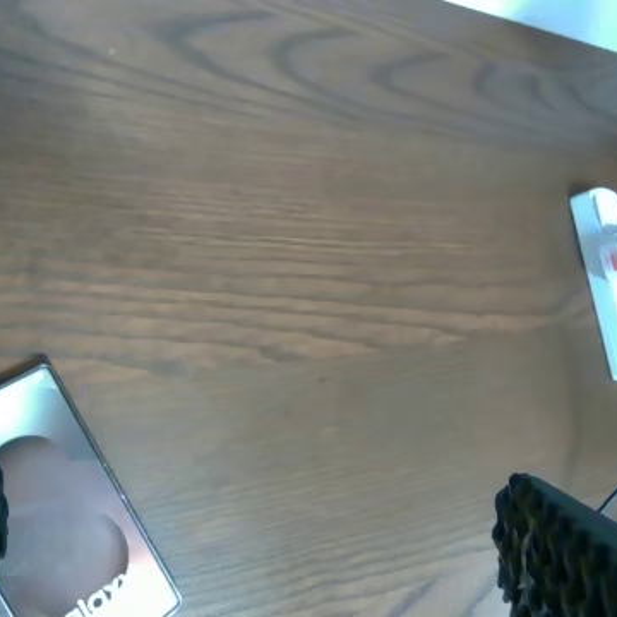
L/R of the phone w.r.t. gripper: Left.
wrist-cam vertical offset from the gripper's centerline to the phone: Down by 7.5 inches.
the phone approach-axis distance ahead of gripper: 5.6 inches.
